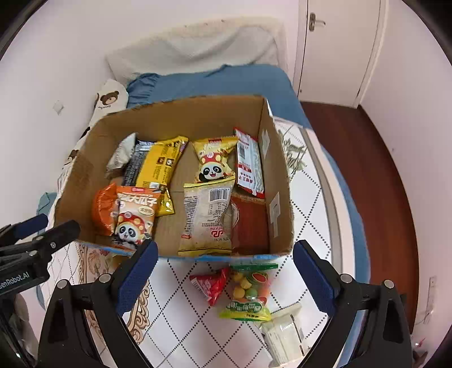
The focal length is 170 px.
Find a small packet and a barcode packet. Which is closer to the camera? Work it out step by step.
Small packet: pixel (212, 284), depth ≈ 21.4 cm
Barcode packet: pixel (207, 217), depth ≈ 23.7 cm
Depths: 21.4 < 23.7
Closer: small packet
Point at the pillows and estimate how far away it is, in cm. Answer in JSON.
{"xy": [110, 100], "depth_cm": 100.2}
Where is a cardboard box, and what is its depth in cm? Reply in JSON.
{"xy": [278, 181], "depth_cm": 21.5}
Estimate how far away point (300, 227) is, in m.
0.256
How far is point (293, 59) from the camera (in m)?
1.170
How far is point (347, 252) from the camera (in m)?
0.218
